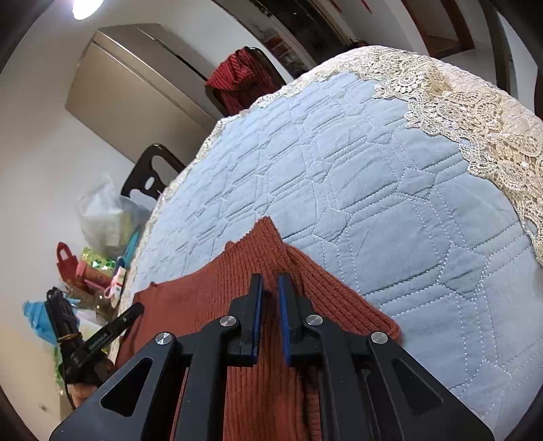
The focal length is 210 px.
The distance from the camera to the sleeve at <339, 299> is 3.9 in.
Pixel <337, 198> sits 5.5 in from the camera.
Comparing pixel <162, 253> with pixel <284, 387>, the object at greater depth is pixel <162, 253>.
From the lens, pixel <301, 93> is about 11.7 in away.
